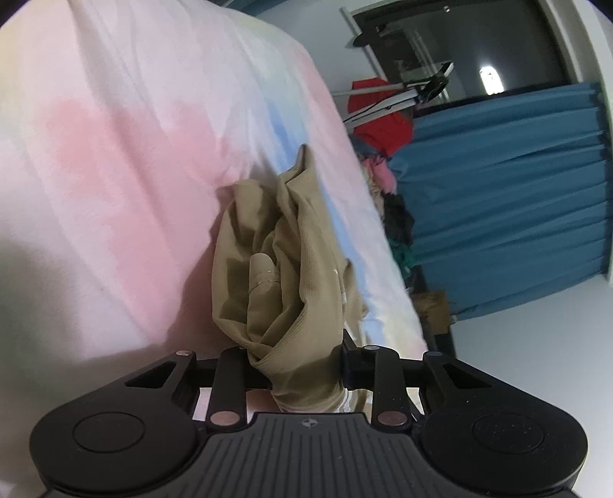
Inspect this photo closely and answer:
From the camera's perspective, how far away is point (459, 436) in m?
0.049

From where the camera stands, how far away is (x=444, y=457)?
0.144ft

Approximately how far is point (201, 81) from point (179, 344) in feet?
0.716

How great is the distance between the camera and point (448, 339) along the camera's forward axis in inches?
70.81

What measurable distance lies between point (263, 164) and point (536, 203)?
1.950 m

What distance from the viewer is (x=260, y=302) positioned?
132mm

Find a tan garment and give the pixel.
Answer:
(276, 261)

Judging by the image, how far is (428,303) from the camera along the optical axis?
5.793ft

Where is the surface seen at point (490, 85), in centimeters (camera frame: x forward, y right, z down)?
(126.4, 115.1, -115.3)

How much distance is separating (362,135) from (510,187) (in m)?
1.039

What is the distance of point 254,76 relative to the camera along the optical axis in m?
0.299

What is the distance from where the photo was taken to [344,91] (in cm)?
134.4

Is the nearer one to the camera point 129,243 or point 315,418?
point 315,418

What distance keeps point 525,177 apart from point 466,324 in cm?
119.2

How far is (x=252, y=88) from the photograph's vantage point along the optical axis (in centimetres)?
28.6

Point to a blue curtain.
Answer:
(498, 199)

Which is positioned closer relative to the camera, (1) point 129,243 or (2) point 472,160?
(1) point 129,243

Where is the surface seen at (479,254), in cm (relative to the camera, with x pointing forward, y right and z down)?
(171.8, 117.1, -8.2)

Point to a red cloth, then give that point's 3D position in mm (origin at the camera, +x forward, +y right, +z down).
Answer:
(383, 122), at (1203, 349, -685)

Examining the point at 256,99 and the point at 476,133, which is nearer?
the point at 256,99
